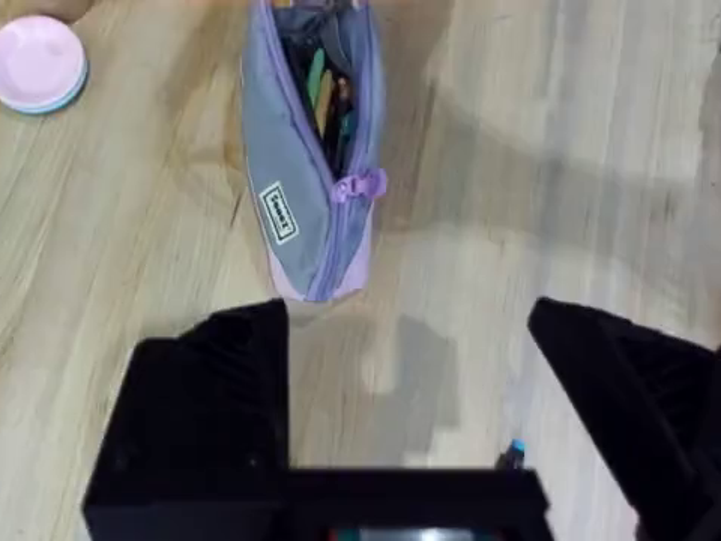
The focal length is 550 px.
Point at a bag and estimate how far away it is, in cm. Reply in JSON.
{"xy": [305, 167], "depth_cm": 34.6}
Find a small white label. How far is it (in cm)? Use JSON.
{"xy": [278, 212], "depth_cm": 36.3}
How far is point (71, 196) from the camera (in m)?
0.433
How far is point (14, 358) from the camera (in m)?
0.409
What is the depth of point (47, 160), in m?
0.438
